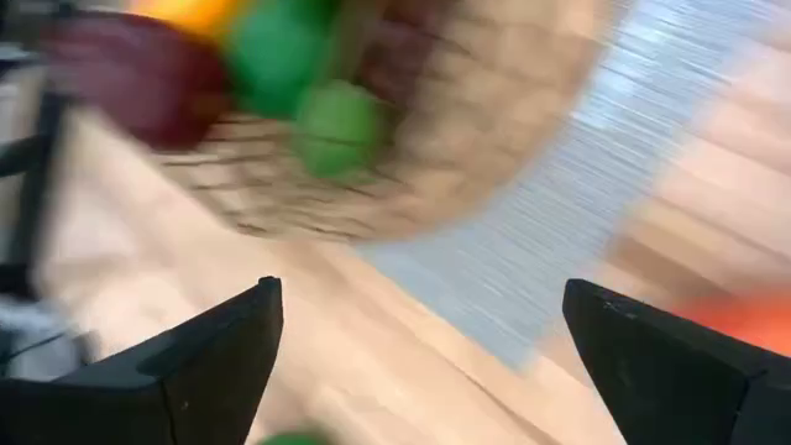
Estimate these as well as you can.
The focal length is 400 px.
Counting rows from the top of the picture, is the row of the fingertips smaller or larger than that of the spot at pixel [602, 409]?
smaller

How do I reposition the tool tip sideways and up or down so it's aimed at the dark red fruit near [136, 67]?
left by 0.135 metres and up by 0.060 metres

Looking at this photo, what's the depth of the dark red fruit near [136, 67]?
0.193 metres

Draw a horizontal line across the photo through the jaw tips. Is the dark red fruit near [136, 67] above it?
yes

